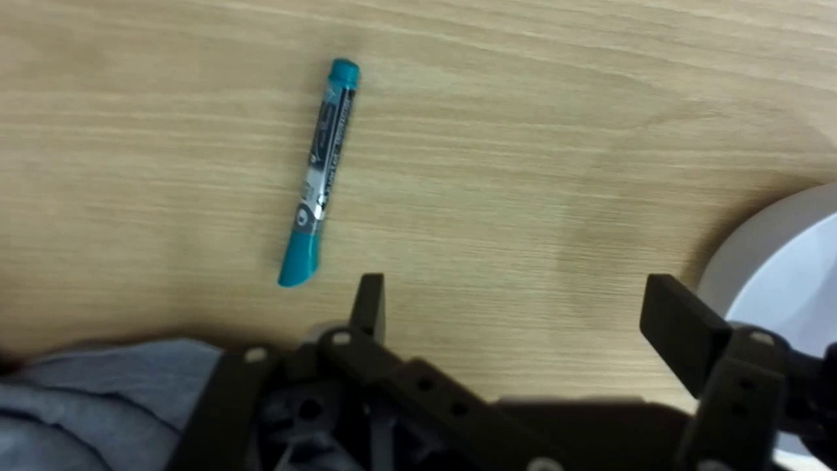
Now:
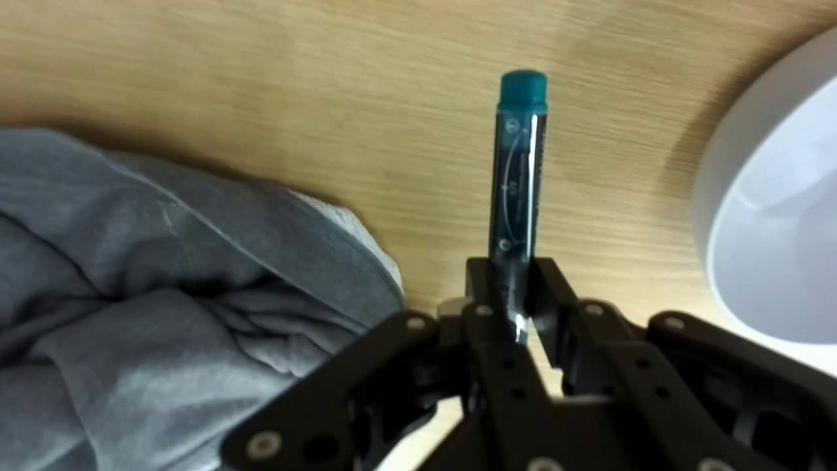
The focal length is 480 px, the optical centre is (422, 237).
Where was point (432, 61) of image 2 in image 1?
[469, 255]
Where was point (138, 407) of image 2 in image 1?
out of view
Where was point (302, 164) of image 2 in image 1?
hidden
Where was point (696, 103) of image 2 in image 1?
[680, 262]
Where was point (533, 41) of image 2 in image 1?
[543, 234]
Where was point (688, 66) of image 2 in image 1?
[666, 237]
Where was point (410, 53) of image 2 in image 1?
[453, 252]
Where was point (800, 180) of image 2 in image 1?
[784, 310]
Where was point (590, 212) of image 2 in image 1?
[613, 352]
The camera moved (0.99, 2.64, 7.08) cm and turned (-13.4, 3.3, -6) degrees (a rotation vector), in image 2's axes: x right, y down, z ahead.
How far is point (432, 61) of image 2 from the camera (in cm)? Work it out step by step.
In image 1: (469, 255)
Lens distortion: small
Corrected for the turn = (469, 255) rotated by (13.4, -3.3, 6) degrees = (446, 145)
Parallax in y = 145 - 61 = 84 px
Pixels from centre = 145 - 237 = -92 px
Depth = (focal length * move down - pixels from centre * move ahead) / parallax = (480 * 2.64 - (-92) * 7.08) / 84 = (1267.2 - (-651.36)) / 84 = 1918.56 / 84 = 22.8 cm
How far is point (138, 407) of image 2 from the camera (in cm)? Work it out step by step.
In image 1: out of view, so can't triangulate
Depth by eye ≈ 23.6 cm
